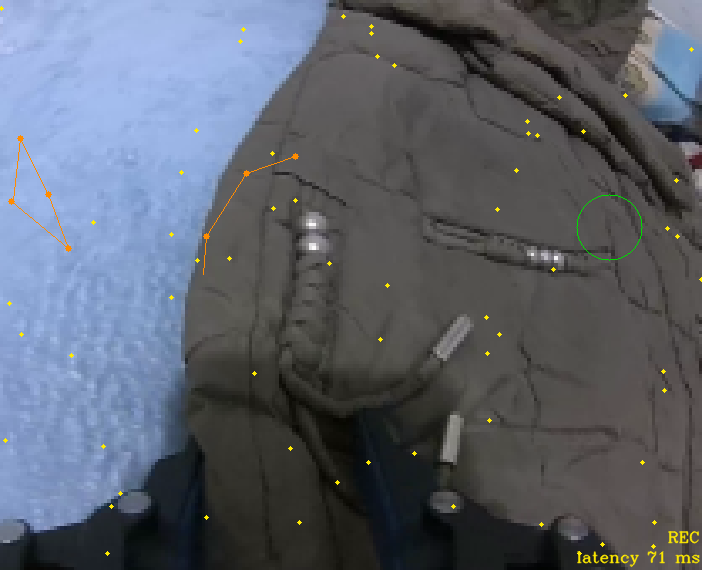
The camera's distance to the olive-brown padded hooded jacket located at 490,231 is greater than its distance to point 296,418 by 77 mm.
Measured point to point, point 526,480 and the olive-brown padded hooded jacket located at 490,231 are 108 mm apart.
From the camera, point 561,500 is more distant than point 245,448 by 32 mm.
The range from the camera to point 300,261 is 134 mm.
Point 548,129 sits 270 mm from the camera.
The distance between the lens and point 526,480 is 131 mm.
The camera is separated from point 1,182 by 128 mm.
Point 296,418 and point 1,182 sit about 150 mm from each other.
